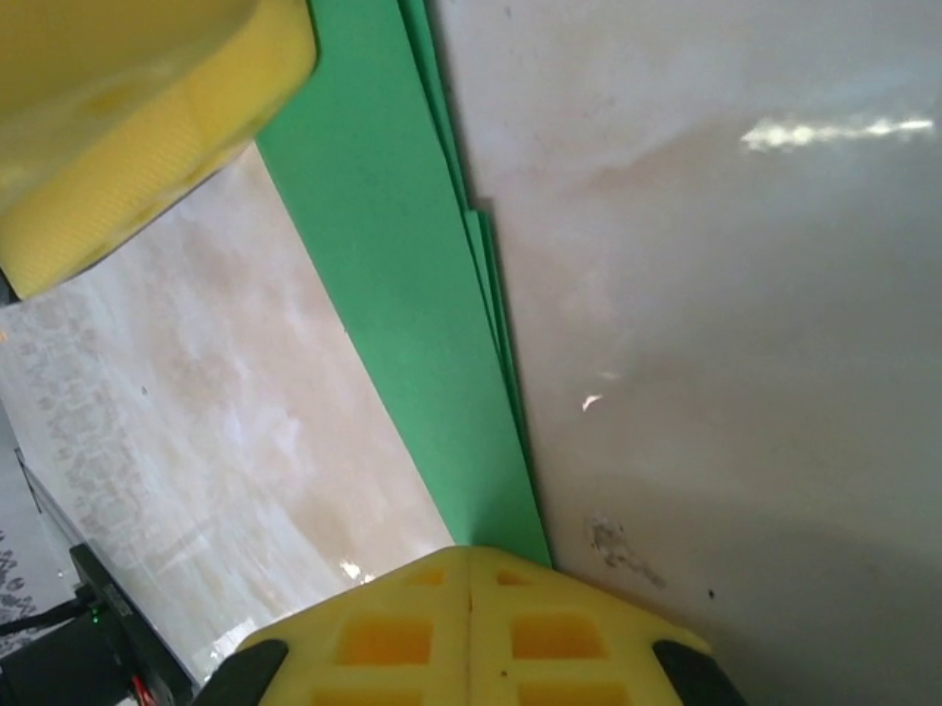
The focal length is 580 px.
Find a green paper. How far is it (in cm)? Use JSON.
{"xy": [355, 158], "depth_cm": 8.0}
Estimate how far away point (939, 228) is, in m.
0.042
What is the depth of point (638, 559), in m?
0.070
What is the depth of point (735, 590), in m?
0.063
